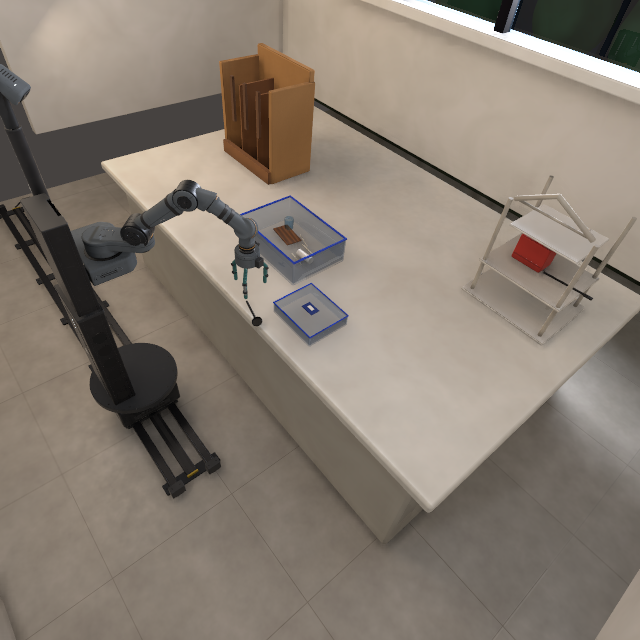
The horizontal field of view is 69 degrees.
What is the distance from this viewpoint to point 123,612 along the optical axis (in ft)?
6.301

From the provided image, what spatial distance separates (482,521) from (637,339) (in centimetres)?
191.4

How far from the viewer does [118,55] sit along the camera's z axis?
3039mm

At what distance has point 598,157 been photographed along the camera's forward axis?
91.28 inches

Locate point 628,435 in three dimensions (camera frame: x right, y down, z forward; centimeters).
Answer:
(179.9, 67.4, 269.4)

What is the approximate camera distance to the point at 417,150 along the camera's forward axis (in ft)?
10.407

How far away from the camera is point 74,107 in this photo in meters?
3.056

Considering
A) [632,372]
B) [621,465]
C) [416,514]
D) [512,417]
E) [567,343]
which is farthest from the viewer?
[632,372]

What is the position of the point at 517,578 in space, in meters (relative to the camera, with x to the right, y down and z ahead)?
(0.908, 1.188, 2.123)

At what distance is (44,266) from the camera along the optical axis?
3.296 m

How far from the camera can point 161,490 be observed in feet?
7.466

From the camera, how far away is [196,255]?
230.8 centimetres

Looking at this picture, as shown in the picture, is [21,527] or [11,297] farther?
[11,297]

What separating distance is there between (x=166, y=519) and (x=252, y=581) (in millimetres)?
500

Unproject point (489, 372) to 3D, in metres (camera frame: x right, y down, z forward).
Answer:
(0.711, 0.220, 1.937)

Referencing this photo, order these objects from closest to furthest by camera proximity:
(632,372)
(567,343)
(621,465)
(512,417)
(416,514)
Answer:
(512,417), (567,343), (416,514), (621,465), (632,372)

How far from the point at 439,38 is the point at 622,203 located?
139.2 centimetres

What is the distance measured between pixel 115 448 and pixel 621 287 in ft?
9.031

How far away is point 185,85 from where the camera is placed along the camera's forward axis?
3447mm

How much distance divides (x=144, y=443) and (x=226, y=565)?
74.7 cm

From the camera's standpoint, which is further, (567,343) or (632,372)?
(632,372)

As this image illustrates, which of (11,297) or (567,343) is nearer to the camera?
(567,343)

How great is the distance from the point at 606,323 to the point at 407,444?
124.1cm
